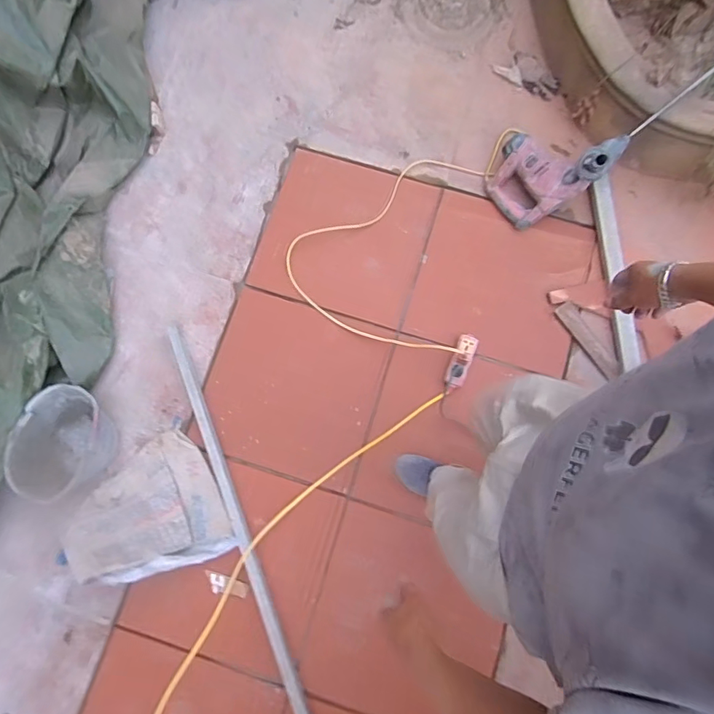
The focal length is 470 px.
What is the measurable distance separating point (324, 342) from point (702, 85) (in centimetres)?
138.3

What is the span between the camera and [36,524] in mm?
1341

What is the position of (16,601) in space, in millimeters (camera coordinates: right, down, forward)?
(-957, 688, 1324)

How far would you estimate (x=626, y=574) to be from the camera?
0.233m

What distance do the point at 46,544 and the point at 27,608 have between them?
17.9cm

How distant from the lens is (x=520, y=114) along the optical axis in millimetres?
1641

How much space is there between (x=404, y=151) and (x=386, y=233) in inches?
12.25

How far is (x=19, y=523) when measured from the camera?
1328mm

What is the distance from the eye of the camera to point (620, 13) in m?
1.518

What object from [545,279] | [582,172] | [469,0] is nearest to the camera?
[582,172]

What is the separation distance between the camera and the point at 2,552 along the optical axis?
51.89 inches

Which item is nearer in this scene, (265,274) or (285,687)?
(285,687)

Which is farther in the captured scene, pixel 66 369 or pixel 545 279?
pixel 545 279

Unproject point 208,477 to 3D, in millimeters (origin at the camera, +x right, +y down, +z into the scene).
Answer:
(-430, 348, 1367)

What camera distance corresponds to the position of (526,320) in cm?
148.9

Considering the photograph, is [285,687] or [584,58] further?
[584,58]

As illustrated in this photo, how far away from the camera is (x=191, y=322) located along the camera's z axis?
4.846 feet

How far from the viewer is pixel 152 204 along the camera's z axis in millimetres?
1591

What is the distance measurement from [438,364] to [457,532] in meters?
0.797

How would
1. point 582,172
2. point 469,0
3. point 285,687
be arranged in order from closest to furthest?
point 285,687
point 582,172
point 469,0

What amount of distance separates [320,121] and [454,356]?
955 mm

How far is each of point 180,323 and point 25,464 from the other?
557 millimetres

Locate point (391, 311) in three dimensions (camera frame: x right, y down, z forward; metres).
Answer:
(0.108, -0.145, 1.492)
